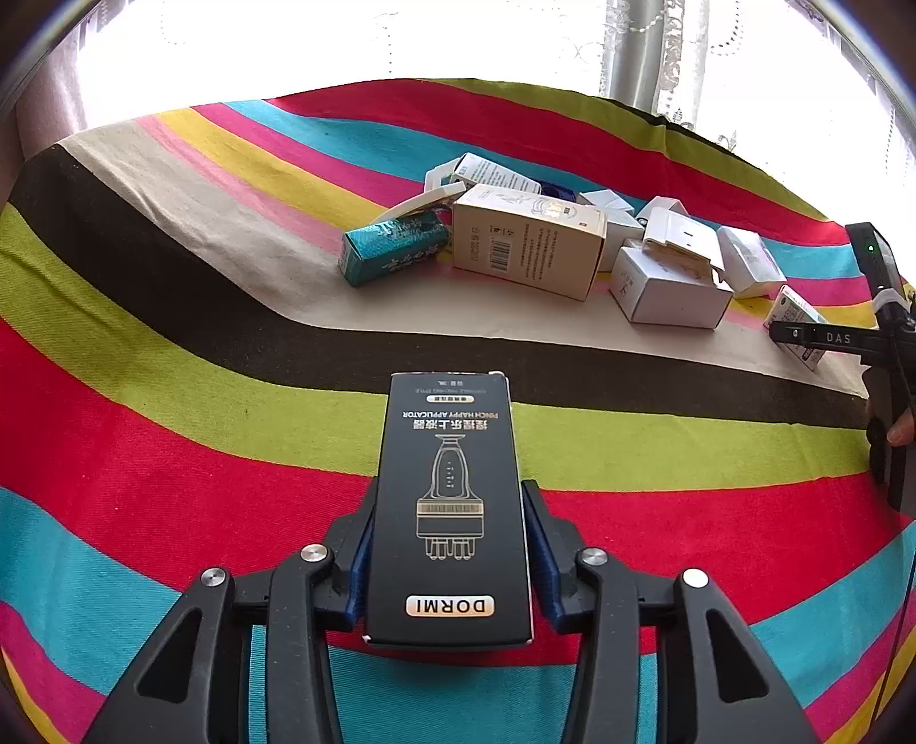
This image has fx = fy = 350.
Looking at the black carton near (450, 556), how wide is it? Tell me briefly.
Just about 0.038 meters.
What is the depth value of the black carton near (450, 556)? Tell me briefly.
About 0.080 meters.
